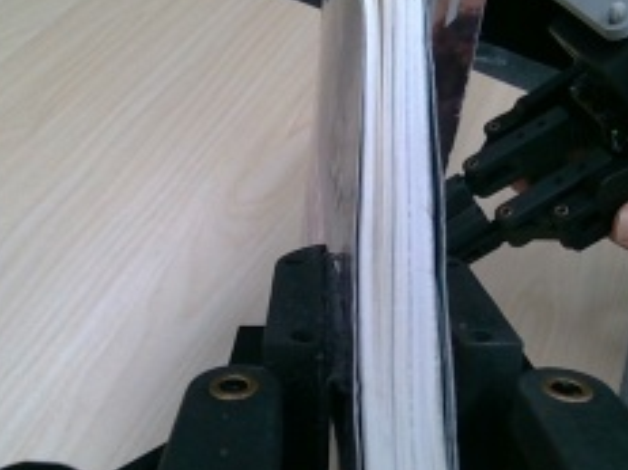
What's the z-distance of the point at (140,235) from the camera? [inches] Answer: From where the picture was taken, the point at (140,235) is about 14.6 inches away.
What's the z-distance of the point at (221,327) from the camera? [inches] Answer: From where the picture was taken, the point at (221,327) is about 13.4 inches away.
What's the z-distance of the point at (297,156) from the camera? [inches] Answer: From where the picture was taken, the point at (297,156) is about 16.5 inches away.
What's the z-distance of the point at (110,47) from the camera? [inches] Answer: From where the picture was taken, the point at (110,47) is about 18.4 inches away.
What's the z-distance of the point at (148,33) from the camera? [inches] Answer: From where the picture was taken, the point at (148,33) is about 18.9 inches away.
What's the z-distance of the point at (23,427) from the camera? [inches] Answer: From where the picture was taken, the point at (23,427) is about 11.8 inches away.
